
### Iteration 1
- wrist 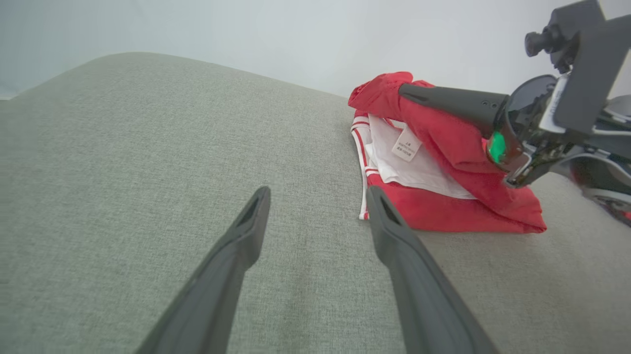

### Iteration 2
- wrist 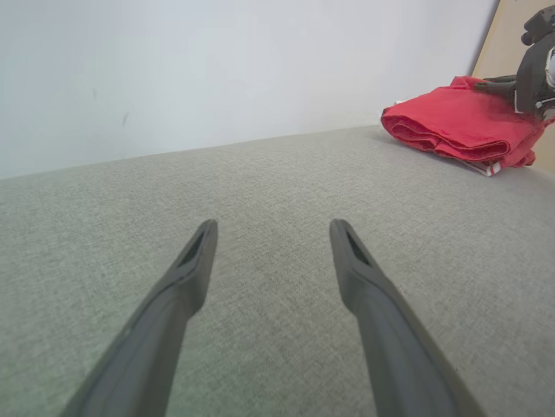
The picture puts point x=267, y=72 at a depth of 0.482 metres.
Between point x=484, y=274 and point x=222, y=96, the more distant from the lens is point x=222, y=96.
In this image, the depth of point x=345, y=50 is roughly 0.564 metres.
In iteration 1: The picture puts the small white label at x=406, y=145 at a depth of 0.232 metres.
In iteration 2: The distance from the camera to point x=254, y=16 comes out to 0.427 metres.
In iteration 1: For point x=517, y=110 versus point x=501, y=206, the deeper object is point x=501, y=206.
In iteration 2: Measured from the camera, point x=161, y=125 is 0.414 metres away.
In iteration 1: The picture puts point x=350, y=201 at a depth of 0.216 metres.
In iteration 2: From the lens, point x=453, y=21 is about 0.714 metres away.
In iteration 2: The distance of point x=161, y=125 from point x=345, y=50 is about 0.394 metres.
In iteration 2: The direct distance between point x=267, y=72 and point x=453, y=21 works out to 0.580 metres.
